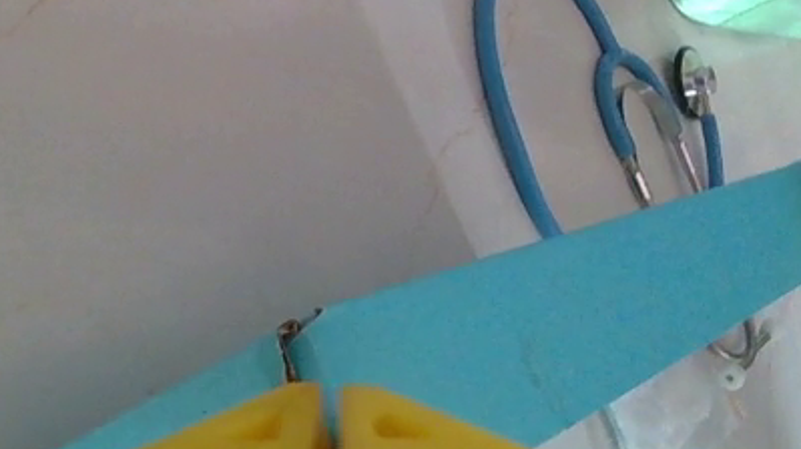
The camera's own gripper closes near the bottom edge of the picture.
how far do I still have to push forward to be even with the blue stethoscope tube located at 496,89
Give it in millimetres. 256 millimetres
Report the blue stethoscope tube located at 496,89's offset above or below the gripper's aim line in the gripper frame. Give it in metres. down: 0.060 metres
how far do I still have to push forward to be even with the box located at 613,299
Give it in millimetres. 59 millimetres
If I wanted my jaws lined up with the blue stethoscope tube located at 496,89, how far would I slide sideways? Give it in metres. right: 0.078 metres
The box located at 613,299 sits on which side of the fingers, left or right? right
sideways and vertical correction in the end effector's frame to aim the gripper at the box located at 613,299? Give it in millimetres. right: 58 millimetres, down: 25 millimetres
